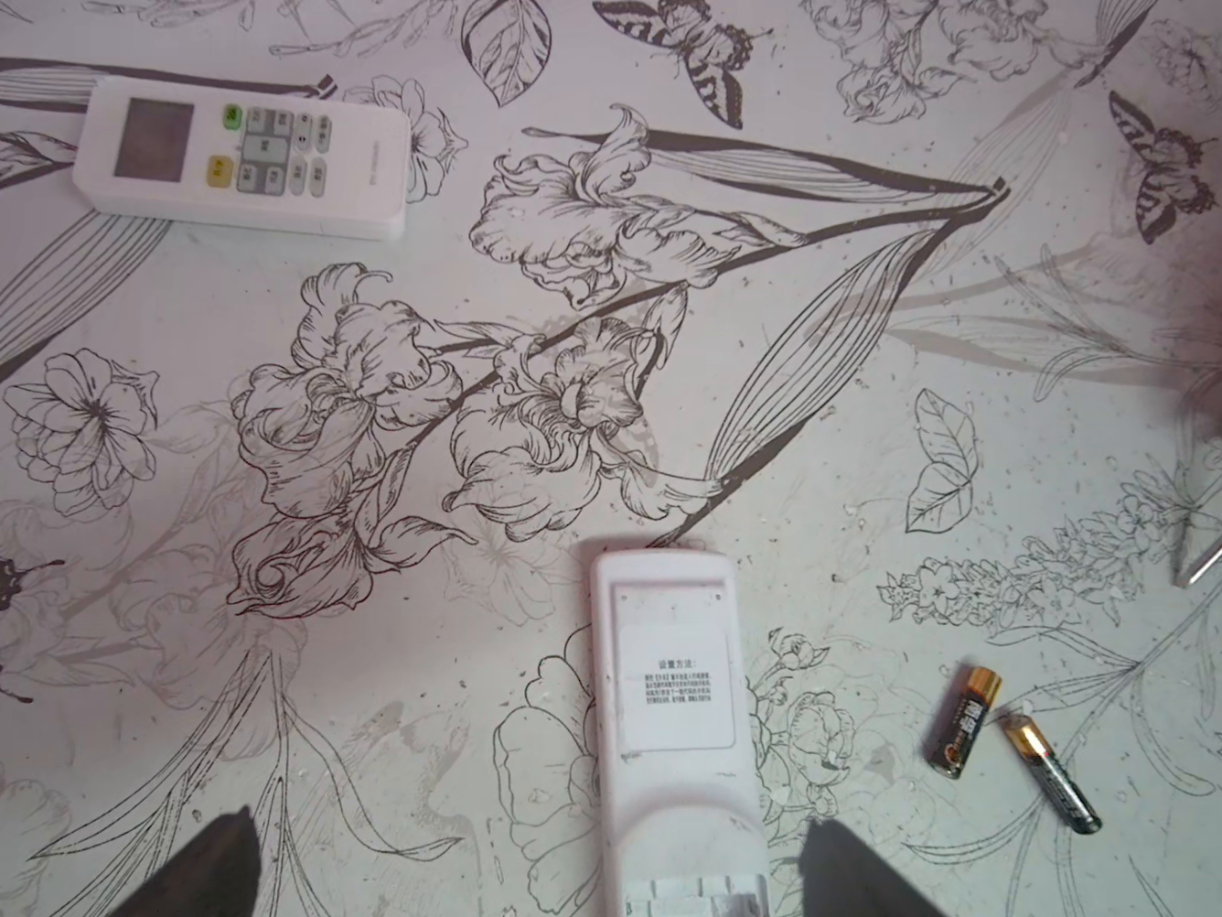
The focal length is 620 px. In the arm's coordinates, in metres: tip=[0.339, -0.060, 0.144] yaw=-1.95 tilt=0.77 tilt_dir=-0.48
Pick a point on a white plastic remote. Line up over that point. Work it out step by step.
White plastic remote: at (684, 843)
Spot straight below the gripper: (482, 772)
Error right in the image ~ 0.067 m
Error up in the image ~ -0.021 m
Image right, in the arm's axes = (cos(yaw), sin(yaw)) = (cos(-1.95), sin(-1.95)) = (-0.370, -0.929)
Image up, in the arm's axes = (-sin(yaw), cos(yaw)) = (0.929, -0.370)
Move = error right * image right + error up * image up = 0.067 * (-0.370, -0.929) + (-0.021) * (0.929, -0.370) = (-0.044, -0.054) m
New position = tip + move = (0.339, -0.060) + (-0.044, -0.054) = (0.295, -0.114) m
Distance to move = sqrt((-0.044)**2 + (-0.054)**2) = 0.070 m
Lined up to begin with (within 0.02 m)? 0.070 >= 0.02, so no
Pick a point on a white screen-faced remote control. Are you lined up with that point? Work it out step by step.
White screen-faced remote control: at (185, 153)
Spot straight below the gripper: (482, 772)
Error right in the image ~ -0.127 m
Error up in the image ~ 0.226 m
Image right, in the arm's axes = (cos(yaw), sin(yaw)) = (cos(-1.95), sin(-1.95)) = (-0.370, -0.929)
Image up, in the arm's axes = (-sin(yaw), cos(yaw)) = (0.929, -0.370)
Move = error right * image right + error up * image up = -0.127 * (-0.370, -0.929) + 0.226 * (0.929, -0.370) = (0.257, 0.034) m
New position = tip + move = (0.339, -0.060) + (0.257, 0.034) = (0.596, -0.026) m
Distance to move = sqrt(0.257**2 + 0.034**2) = 0.259 m
Lined up (within 0.02 m)? 0.259 >= 0.02, so no
